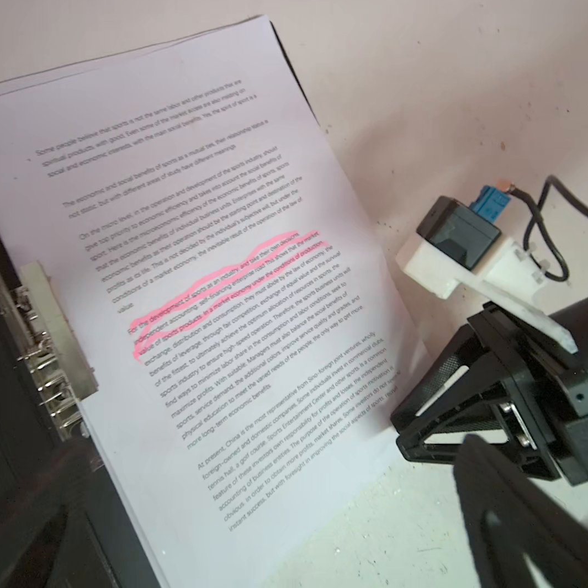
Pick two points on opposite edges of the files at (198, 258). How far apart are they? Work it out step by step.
Physical size ≈ 30.7 cm
Opposite edges: (104, 58), (322, 523)
Size in pixels = √((322 − 104)² + (523 − 58)²) = 514 px
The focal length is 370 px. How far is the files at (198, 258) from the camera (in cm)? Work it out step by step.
Distance = focal length × physical size ÷ size in pixels = 370 × 30.7 ÷ 514 = 22.1 cm
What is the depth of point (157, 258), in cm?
22.5
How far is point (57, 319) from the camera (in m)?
0.18
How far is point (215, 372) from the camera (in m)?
0.23
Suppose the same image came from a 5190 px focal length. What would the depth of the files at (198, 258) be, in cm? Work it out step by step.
Distance = focal length × physical size ÷ size in pixels = 5190 × 30.7 ÷ 514 = 310.0 cm
